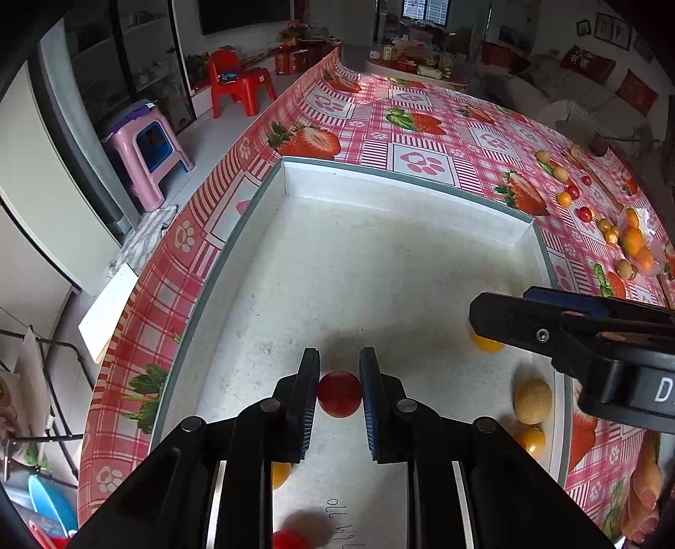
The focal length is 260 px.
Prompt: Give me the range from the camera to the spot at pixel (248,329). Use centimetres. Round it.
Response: 14 centimetres.

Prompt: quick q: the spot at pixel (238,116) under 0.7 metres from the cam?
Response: No.

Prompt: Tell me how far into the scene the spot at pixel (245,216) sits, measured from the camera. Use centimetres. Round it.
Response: 15 centimetres.

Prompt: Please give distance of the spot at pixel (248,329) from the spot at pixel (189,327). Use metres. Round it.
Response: 0.04 metres.

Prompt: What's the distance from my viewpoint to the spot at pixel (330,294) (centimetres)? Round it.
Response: 16 centimetres.

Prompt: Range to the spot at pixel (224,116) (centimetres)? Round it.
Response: 145 centimetres.

